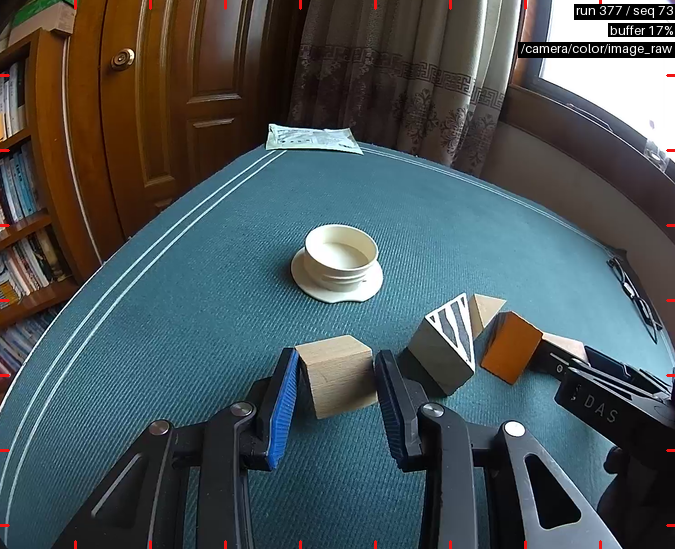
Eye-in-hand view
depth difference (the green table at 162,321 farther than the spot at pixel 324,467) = 4.1 cm
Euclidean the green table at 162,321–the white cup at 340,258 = 12.3 cm
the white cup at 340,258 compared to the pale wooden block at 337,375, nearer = the pale wooden block
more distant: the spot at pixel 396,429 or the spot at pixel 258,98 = the spot at pixel 258,98
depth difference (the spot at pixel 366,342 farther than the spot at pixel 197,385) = 3.8 cm
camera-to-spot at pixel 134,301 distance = 14.9 cm
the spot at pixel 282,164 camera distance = 32.9 cm
